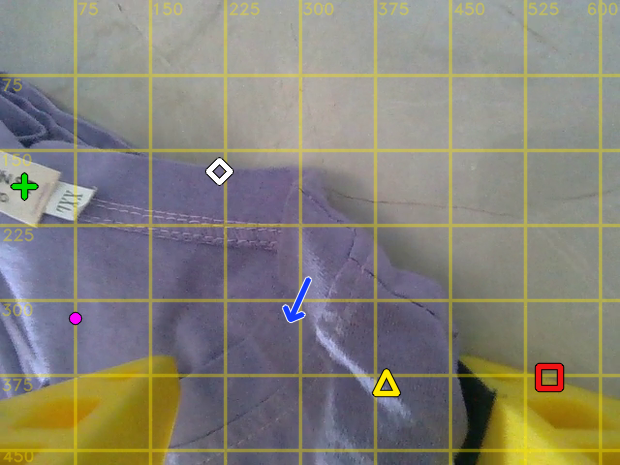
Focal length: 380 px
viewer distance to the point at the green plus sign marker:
117 millimetres.
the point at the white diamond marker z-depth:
105 millimetres.
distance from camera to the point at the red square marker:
82 millimetres.
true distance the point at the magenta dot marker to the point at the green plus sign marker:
44 millimetres.
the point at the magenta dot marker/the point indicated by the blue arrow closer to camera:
The point indicated by the blue arrow.
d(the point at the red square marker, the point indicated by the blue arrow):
58 millimetres.
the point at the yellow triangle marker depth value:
70 millimetres.
